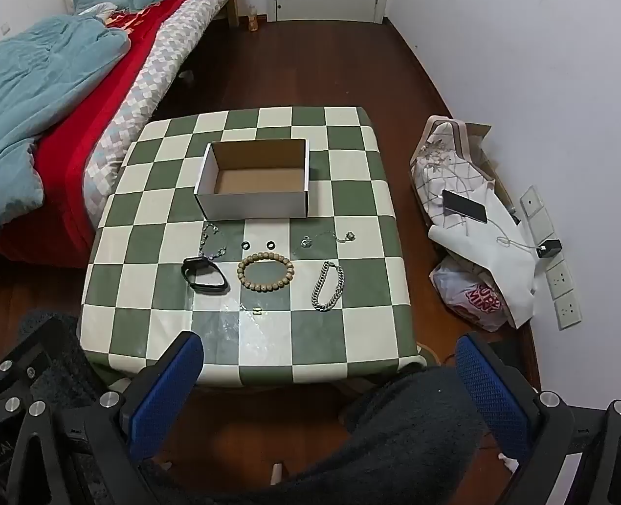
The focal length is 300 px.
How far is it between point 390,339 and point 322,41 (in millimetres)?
2065

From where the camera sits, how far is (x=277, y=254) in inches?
18.87

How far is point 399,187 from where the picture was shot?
1.132 metres

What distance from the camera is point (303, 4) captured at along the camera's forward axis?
1797mm

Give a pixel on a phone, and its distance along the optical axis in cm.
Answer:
(464, 205), 83.0 cm

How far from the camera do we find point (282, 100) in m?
1.381

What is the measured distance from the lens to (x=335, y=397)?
31.16 inches

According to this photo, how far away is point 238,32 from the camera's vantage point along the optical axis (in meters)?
1.839

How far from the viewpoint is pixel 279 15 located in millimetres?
1887

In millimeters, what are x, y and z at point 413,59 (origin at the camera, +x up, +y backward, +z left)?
(1232, -1557, -638)

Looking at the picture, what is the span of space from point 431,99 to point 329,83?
1.866ft

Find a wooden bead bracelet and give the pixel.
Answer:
[265, 271]

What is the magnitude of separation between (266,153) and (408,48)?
176.1 centimetres

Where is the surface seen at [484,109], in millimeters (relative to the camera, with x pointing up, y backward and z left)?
(567, -950, -682)

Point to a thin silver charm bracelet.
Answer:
(212, 240)

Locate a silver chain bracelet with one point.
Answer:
[329, 286]

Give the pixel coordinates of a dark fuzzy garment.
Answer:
(405,454)

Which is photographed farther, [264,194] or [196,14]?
[196,14]

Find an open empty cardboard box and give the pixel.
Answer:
(255, 187)

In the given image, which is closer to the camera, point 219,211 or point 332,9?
point 219,211

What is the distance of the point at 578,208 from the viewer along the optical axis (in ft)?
1.834

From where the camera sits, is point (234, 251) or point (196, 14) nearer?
point (234, 251)

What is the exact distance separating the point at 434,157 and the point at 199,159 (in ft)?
2.387
